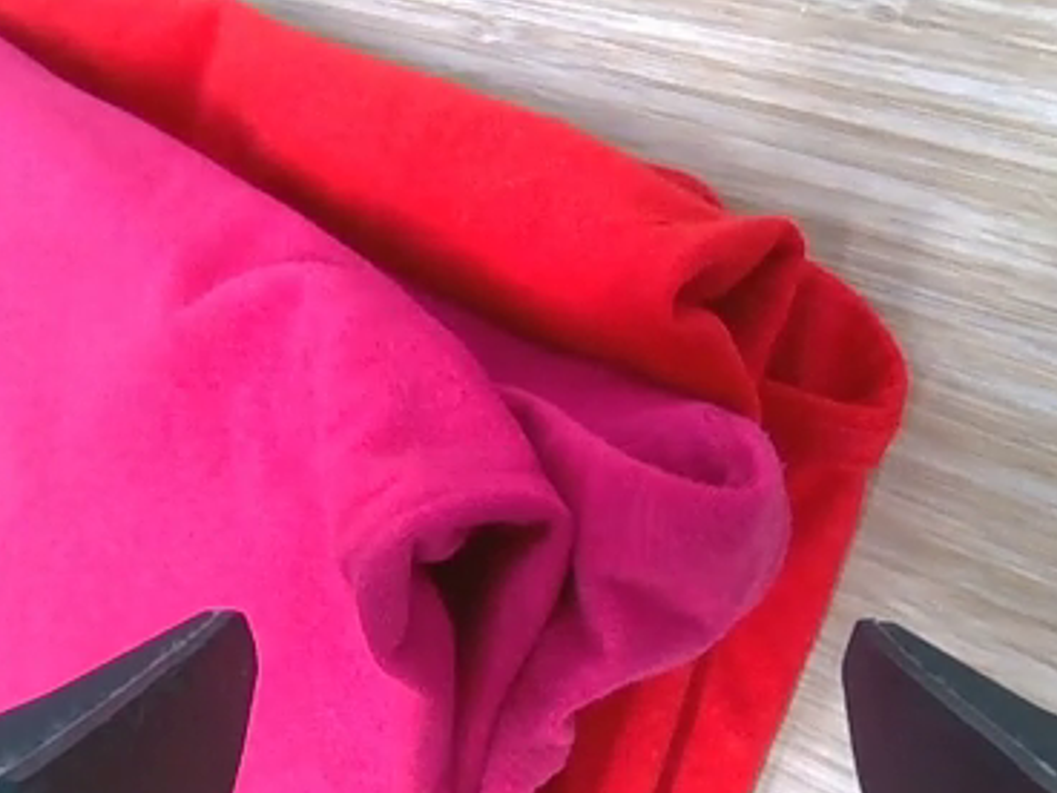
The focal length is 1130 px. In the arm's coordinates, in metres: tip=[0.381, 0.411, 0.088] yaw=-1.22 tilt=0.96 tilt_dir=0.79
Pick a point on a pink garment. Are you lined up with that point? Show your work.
Pink garment: pixel (127, 400)
Spot straight below the gripper: (583, 638)
Gap right in the image ~ -0.090 m
Gap up in the image ~ 0.035 m
Image right, in the arm's axes = (cos(yaw), sin(yaw)) = (cos(-1.22), sin(-1.22)) = (0.344, -0.939)
Image up, in the arm's axes = (-sin(yaw), cos(yaw)) = (0.939, 0.344)
Move = gap right * image right + gap up * image up = -0.090 * (0.344, -0.939) + 0.035 * (0.939, 0.344) = (0.002, 0.097) m
Target = tip + move = (0.381, 0.411) + (0.002, 0.097) = (0.383, 0.508) m
Distance to move = sqrt(0.002**2 + 0.097**2) = 0.097 m
Lined up (within 0.02 m)? 0.097 >= 0.02, so no
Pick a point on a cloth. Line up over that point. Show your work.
Cloth: pixel (483, 199)
Spot straight below the gripper: (583, 638)
Gap right in the image ~ -0.029 m
Gap up in the image ~ 0.067 m
Image right, in the arm's axes = (cos(yaw), sin(yaw)) = (cos(-1.22), sin(-1.22)) = (0.344, -0.939)
Image up, in the arm's axes = (-sin(yaw), cos(yaw)) = (0.939, 0.344)
Move = gap right * image right + gap up * image up = -0.029 * (0.344, -0.939) + 0.067 * (0.939, 0.344) = (0.053, 0.050) m
Target = tip + move = (0.381, 0.411) + (0.053, 0.050) = (0.434, 0.461) m
Distance to move = sqrt(0.053**2 + 0.050**2) = 0.073 m
Lined up before moving (within 0.02 m)? 0.073 >= 0.02, so no
